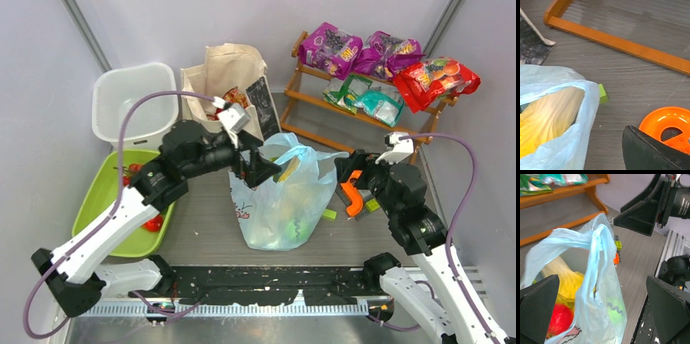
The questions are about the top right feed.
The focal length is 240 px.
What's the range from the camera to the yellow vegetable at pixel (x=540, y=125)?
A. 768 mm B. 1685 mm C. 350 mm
C
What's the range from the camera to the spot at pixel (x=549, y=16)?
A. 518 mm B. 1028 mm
A
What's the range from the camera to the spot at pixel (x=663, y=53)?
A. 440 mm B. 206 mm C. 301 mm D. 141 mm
A
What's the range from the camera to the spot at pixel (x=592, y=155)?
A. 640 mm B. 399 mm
B
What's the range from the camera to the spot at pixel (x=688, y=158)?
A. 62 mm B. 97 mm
B
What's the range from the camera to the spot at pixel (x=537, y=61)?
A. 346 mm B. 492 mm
B
